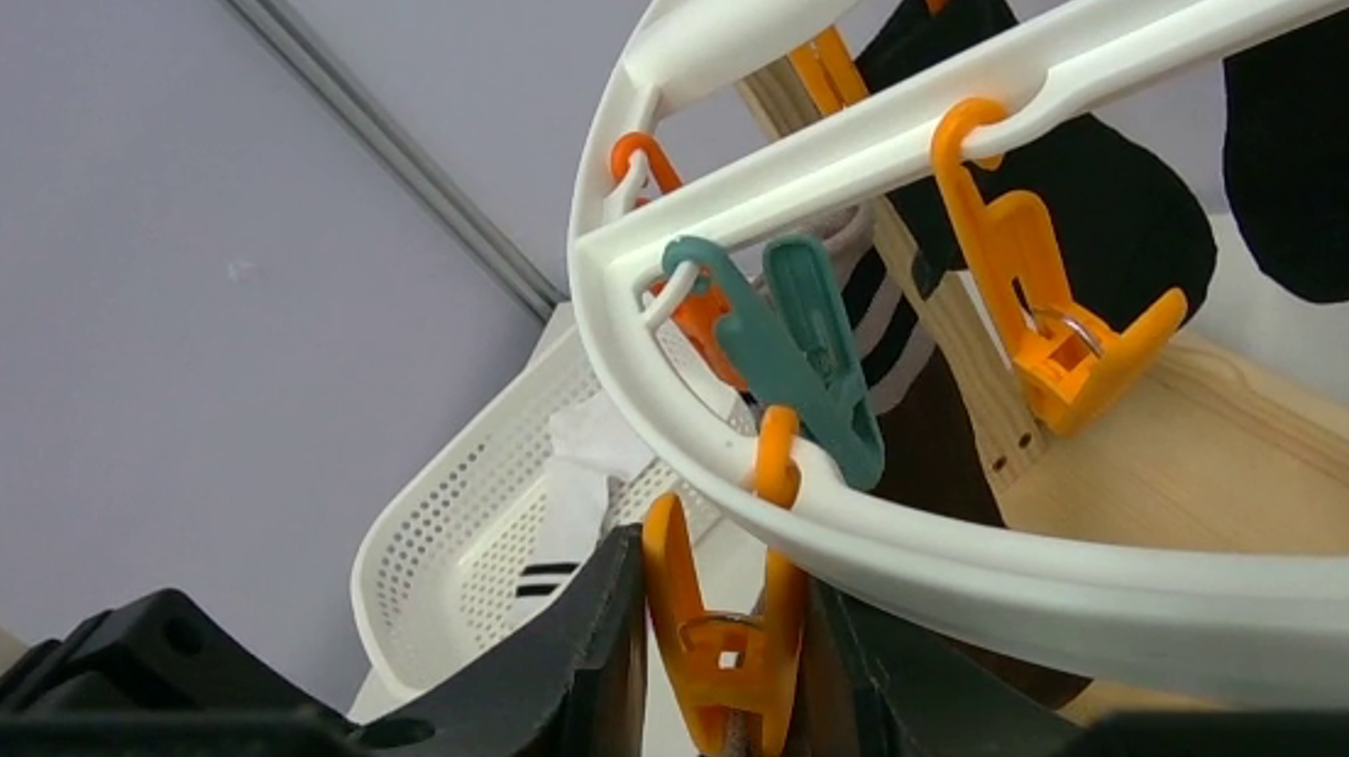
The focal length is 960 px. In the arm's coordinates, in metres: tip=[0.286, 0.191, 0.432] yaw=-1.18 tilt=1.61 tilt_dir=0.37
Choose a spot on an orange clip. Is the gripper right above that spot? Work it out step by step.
Orange clip: pixel (729, 653)
Where the gripper would land: (726, 554)
Offset right in the image ≈ -0.004 m
Offset up in the image ≈ -0.011 m
Image right, in the arm's axes = (cos(yaw), sin(yaw)) = (cos(-1.18), sin(-1.18)) = (0.381, -0.925)
Image up, in the arm's axes = (-sin(yaw), cos(yaw)) = (0.925, 0.381)
Move = offset right × image right + offset up × image up = -0.004 × (0.381, -0.925) + (-0.011) × (0.925, 0.381) = (-0.012, 0.000) m
Goal = tip + move = (0.286, 0.191) + (-0.012, 0.000) = (0.274, 0.191) m
Distance to move = √((-0.012)² + 0.000²) = 0.012 m
Lined up (within 0.02 m)? 0.012 < 0.02, so yes
